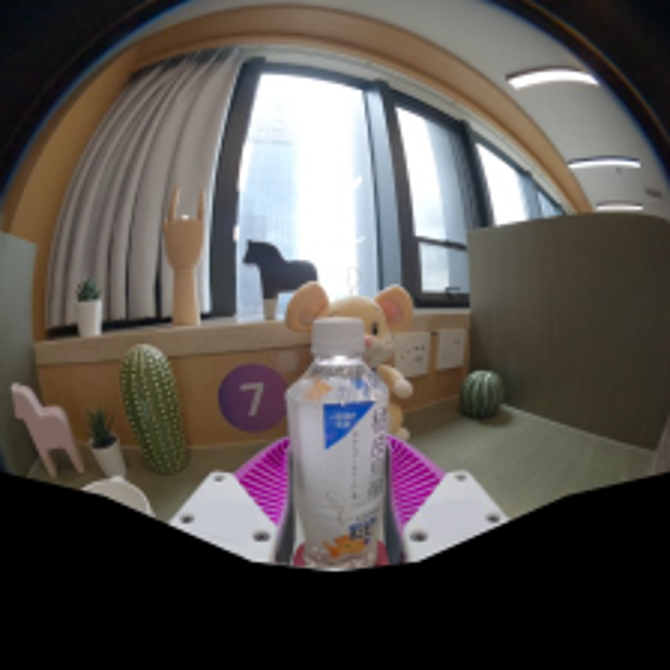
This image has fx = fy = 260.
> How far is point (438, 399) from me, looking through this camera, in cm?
55.0 centimetres
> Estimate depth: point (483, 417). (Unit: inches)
17.4 inches
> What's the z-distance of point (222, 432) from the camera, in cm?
38.5 centimetres
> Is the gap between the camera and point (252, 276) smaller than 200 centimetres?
Yes
